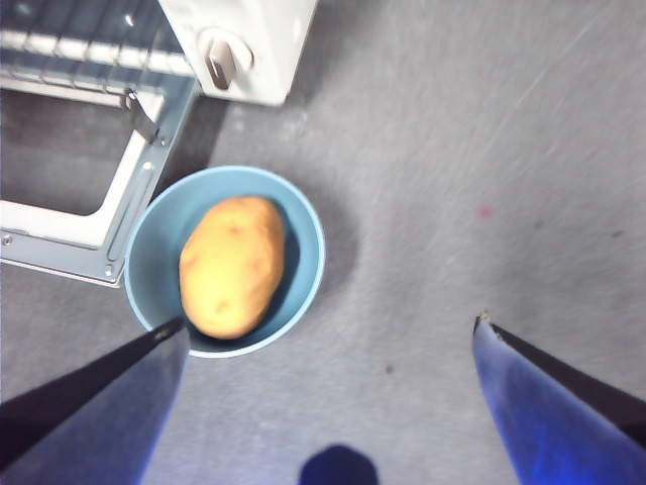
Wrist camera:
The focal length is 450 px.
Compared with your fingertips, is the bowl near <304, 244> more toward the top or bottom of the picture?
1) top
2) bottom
1) top
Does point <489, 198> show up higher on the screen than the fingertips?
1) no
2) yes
2) yes
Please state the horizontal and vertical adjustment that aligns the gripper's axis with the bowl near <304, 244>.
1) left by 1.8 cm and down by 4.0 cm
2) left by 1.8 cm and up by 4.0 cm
1) left by 1.8 cm and down by 4.0 cm
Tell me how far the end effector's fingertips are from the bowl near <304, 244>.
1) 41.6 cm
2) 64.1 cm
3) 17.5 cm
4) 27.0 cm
3) 17.5 cm
